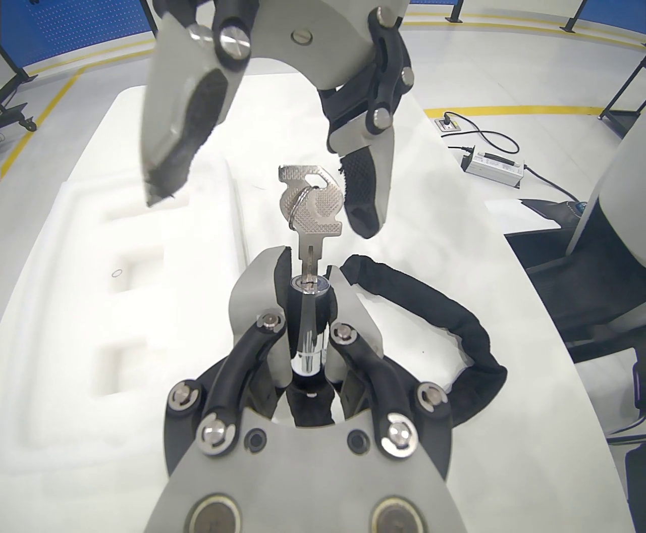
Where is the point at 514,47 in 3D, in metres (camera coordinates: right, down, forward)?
(1.877, -2.046, 1.957)

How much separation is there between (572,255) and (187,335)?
824mm

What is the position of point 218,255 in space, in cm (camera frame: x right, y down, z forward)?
(-8.9, -1.5, 23.6)

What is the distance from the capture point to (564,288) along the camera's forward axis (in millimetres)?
533

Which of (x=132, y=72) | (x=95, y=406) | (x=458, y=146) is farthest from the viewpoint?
(x=132, y=72)

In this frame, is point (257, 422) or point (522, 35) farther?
point (522, 35)

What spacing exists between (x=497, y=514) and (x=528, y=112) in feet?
7.052

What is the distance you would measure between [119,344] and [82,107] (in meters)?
2.477

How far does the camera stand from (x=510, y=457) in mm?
182

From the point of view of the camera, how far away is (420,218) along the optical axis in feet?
1.005

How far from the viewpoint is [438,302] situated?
22.7 cm

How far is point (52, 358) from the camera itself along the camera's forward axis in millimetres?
191

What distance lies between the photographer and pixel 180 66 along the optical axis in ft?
0.194

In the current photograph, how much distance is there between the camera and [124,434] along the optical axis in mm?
161

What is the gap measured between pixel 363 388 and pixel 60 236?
1.147ft

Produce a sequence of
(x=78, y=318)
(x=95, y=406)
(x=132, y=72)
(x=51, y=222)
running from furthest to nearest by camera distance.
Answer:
1. (x=132, y=72)
2. (x=51, y=222)
3. (x=78, y=318)
4. (x=95, y=406)

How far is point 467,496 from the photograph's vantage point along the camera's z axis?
17.0cm

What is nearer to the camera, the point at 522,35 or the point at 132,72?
the point at 132,72

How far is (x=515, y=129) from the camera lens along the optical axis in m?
1.331

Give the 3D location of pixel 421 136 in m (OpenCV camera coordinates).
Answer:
(0.188, -0.225, 0.394)

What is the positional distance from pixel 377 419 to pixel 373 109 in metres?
0.113

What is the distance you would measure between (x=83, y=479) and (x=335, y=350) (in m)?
0.253

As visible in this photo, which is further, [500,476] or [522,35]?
[522,35]
